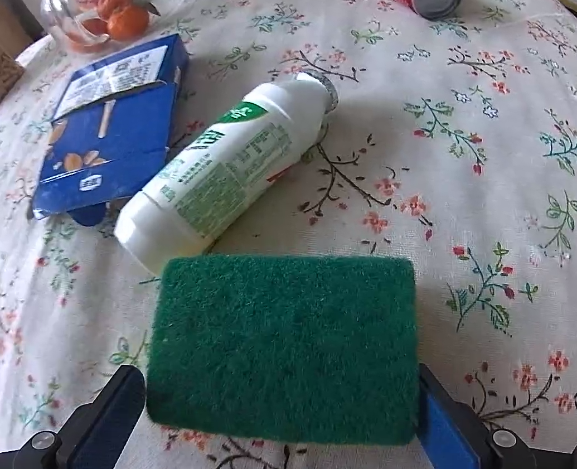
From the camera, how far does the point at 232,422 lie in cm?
8.9

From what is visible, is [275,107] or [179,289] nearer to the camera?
[179,289]

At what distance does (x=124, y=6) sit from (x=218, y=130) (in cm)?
22.2

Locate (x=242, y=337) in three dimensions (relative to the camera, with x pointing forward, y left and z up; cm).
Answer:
(9.9, 1.4, -3.1)

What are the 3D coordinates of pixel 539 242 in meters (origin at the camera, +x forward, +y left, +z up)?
(0.125, -0.113, 0.000)

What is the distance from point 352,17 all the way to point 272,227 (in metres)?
0.18

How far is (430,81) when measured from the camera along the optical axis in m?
0.17

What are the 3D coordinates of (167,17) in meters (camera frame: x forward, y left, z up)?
(0.253, 0.105, 0.201)

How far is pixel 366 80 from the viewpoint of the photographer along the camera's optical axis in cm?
18.1

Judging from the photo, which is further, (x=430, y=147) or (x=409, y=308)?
(x=430, y=147)

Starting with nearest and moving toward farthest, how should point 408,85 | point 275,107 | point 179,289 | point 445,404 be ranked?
1. point 445,404
2. point 179,289
3. point 275,107
4. point 408,85

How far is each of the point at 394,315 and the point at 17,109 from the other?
1.264 ft

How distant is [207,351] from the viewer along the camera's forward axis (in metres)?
0.10

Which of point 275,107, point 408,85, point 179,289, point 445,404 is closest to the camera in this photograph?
point 445,404

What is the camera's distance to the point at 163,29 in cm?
24.2

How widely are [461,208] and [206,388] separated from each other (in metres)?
0.12

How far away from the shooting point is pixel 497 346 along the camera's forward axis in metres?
0.11

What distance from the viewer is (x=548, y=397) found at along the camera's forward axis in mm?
96

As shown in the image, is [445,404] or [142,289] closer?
[445,404]

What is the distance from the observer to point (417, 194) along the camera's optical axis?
0.14 metres

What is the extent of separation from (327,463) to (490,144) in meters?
0.16

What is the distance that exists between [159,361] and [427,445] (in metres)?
0.09

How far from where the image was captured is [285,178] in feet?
0.52
